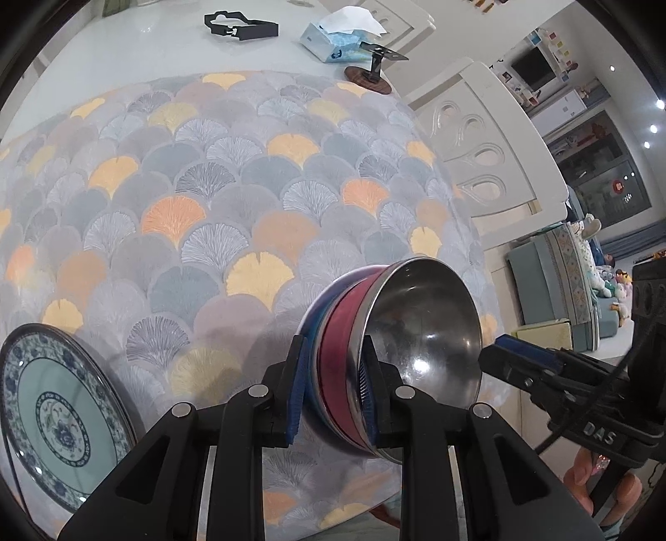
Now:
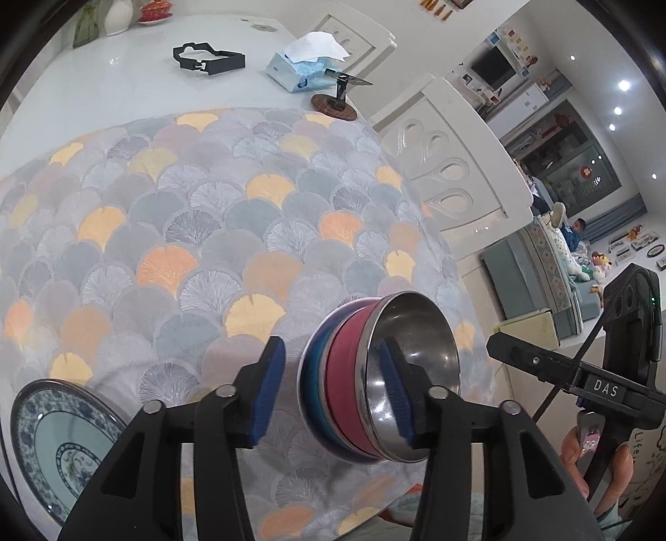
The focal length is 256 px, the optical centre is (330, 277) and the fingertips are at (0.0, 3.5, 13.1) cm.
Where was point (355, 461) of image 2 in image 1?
[347, 452]
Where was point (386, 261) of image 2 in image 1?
[411, 237]
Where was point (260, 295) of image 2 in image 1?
[268, 254]
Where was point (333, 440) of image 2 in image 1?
[325, 424]
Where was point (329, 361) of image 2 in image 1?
[326, 332]
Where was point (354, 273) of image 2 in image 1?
[374, 244]
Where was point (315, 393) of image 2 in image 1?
[308, 367]
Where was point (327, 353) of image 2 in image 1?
[325, 323]
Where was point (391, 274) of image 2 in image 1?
[415, 251]
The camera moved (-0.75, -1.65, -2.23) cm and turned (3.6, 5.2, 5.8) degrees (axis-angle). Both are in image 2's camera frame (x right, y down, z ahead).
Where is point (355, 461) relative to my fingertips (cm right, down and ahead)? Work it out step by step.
In image 1: (347, 452)
Lens distortion: too large to triangulate
Depth ≈ 14.9 cm
Right of the camera ≈ 1.8 cm
Down from the camera ≈ 13.2 cm
Offset = (right, down, depth) − fingertips = (1.8, 13.2, 14.9) − (0.0, 3.5, 13.1) = (1.8, 9.7, 1.8) cm
Between the fingers? no
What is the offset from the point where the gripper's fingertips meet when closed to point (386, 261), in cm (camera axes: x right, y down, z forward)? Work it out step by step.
In image 1: (411, 237)
Lens distortion: too large to triangulate
Depth ≈ 30.9 cm
Right of the camera = (x − centre x) × depth ÷ focal length = (386 − 330) × 30.9 ÷ 256 = 6.8 cm
Down from the camera = (y − centre y) × depth ÷ focal length = (261 − 277) × 30.9 ÷ 256 = -1.9 cm
Offset = (right, down, depth) − fingertips = (6.8, -1.9, 30.9) − (0.0, 3.5, 13.1) = (6.8, -5.4, 17.8) cm
Between the fingers? no
